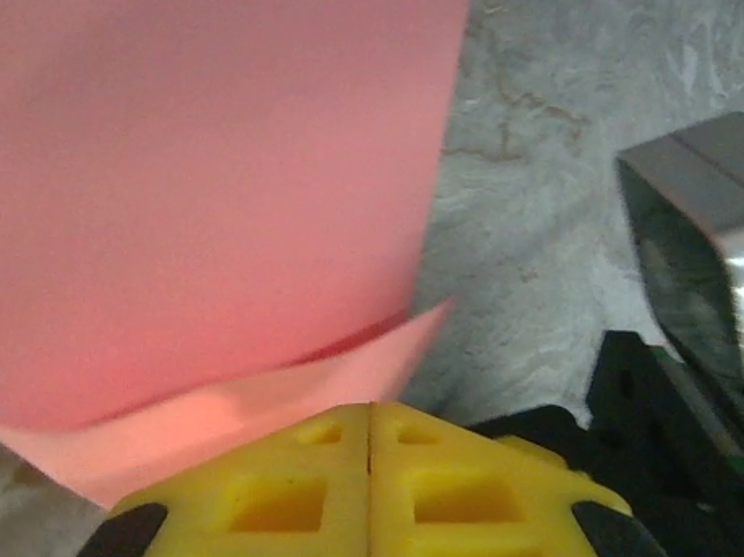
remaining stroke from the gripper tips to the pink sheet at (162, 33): 1.7 centimeters.
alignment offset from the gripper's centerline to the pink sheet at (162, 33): Left: 2.7 centimeters, then up: 5.5 centimeters.
